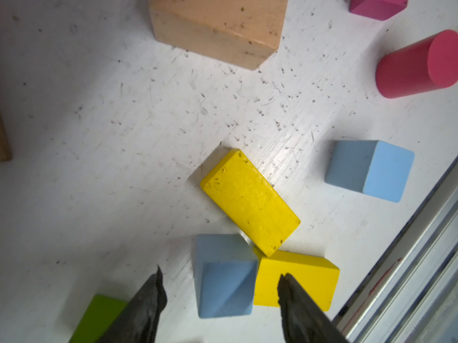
- If the wrist camera were aimed at the red block at (424, 67), which way should it pan to aim at the green cube at (105, 308), left or right?
A) left
B) right
- A) left
- Horizontally in the camera view, the space between the blue block at (370, 167) and the green cube at (105, 308) lies on which side of the blue block at (370, 167), right or left?
A) left
B) right
- A) left
- Is the blue block at (370, 167)'s pixel x-coordinate greater than half the image width?
A) no
B) yes
- B) yes
